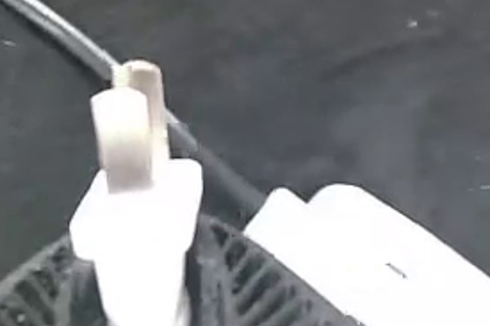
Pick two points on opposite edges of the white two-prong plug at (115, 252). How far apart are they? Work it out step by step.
Real size ≈ 1.7 cm
Edge pixels: (73, 248), (186, 259)
Size in pixels = √((186 − 73)² + (259 − 248)²) = 114 px
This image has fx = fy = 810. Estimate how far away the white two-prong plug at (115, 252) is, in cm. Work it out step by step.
Distance from the camera = focal length × real size / size in pixels = 810 × 1.7 / 114 = 12.1 cm
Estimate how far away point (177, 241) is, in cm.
11.7
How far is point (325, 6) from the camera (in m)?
0.170
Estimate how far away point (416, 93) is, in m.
0.169
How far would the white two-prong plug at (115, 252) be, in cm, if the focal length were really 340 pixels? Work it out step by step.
Distance from the camera = focal length × real size / size in pixels = 340 × 1.7 / 114 = 5.1 cm
